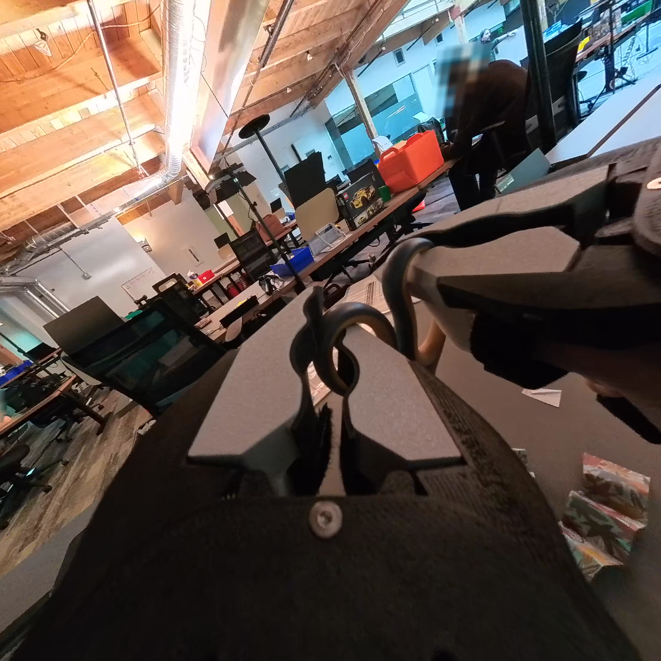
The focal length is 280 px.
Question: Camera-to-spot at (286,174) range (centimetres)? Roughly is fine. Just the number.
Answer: 161

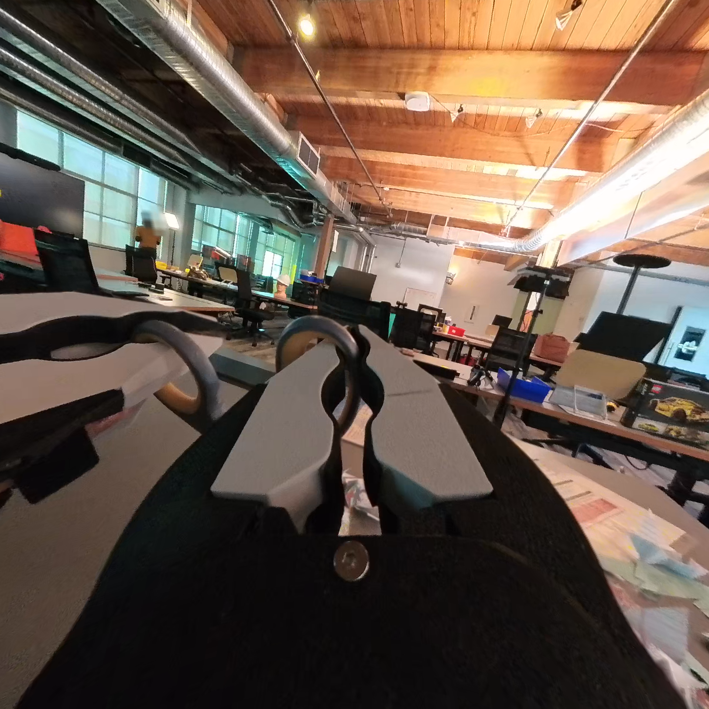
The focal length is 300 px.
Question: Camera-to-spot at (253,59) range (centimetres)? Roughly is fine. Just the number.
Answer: 342

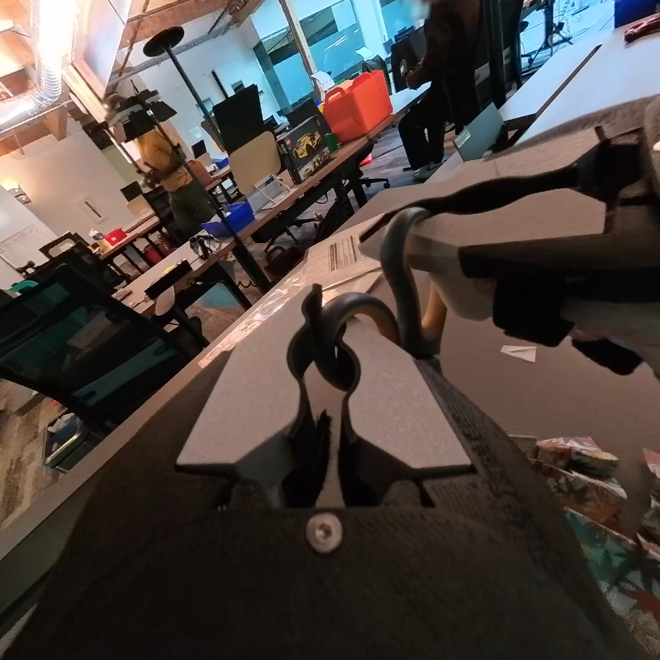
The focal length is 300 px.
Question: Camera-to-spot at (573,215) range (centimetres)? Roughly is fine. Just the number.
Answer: 10

